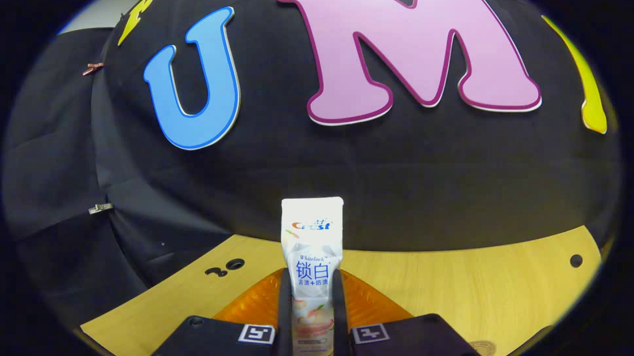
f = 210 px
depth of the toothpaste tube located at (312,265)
4.9 in
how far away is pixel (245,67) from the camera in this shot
11.2 in
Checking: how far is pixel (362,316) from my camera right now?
3.0 in
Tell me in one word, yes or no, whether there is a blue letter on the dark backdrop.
Yes
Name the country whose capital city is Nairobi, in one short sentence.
Nairobi is the capital of Kenya.
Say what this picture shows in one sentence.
A gripper holds a white tube with printed Chinese characters in front of a black cloth decorated with large colorful letters.
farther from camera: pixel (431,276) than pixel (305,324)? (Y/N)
Y
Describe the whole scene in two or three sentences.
A wide-angle view looks past a gripper with orange parts and black-and-white markers, which has a white printed tube between its fingers. Behind it is a light wood-colored surface with a few dark round holes. Black fabric hangs beyond that, with large letters in blue, pink and yellow on it.
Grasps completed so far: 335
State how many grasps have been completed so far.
335 grasps have been completed so far.
